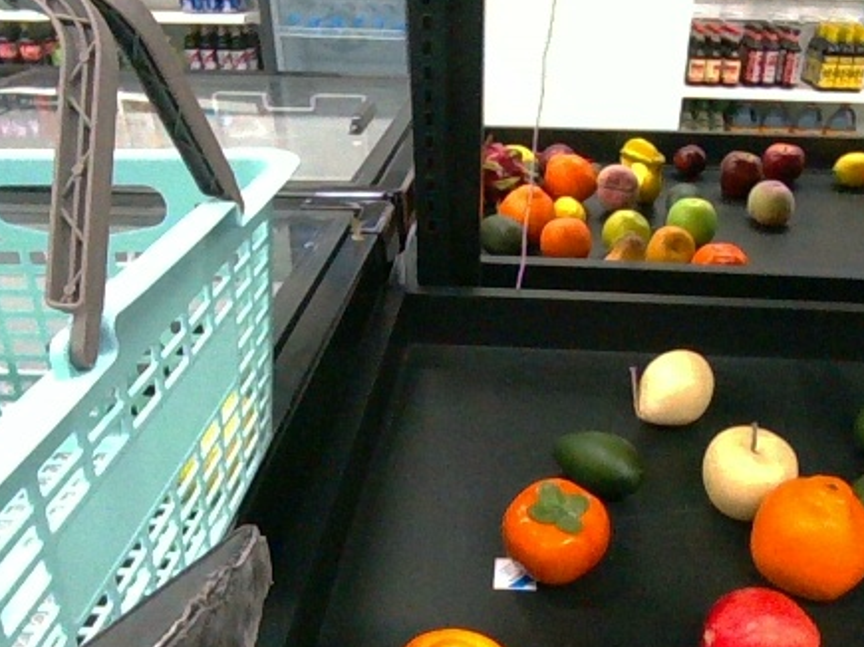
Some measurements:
fingertips to the grey-brown basket handle at (100, 18) under 50 cm?
yes

How much reach is still needed along the approach axis to get level with the teal basket at (50, 489)?
Around 12.9 cm to go.

Relative to where the hand is now, is the teal basket at (50, 489) left or right?
Left for the teal basket at (50, 489).

